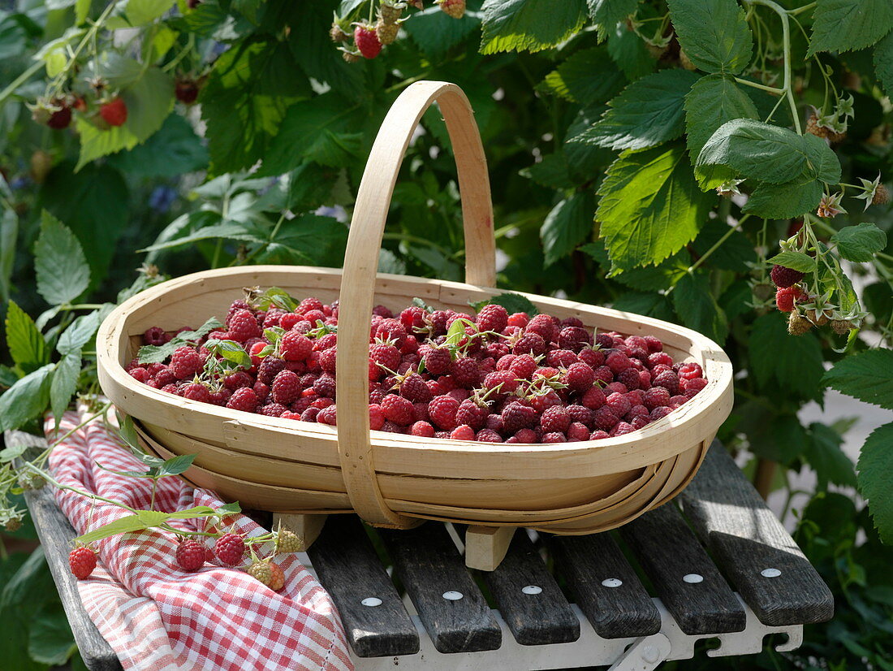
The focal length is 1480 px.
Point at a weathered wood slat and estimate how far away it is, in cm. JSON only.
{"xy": [753, 545], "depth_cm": 105.2}
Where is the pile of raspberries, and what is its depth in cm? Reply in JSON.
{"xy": [436, 374], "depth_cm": 102.1}
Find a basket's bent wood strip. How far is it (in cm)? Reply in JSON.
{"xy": [368, 267], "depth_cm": 92.9}
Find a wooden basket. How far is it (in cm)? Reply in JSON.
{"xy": [391, 456], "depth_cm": 94.0}
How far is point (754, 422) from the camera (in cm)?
140.6
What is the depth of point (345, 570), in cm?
102.3
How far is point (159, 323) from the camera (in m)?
1.180
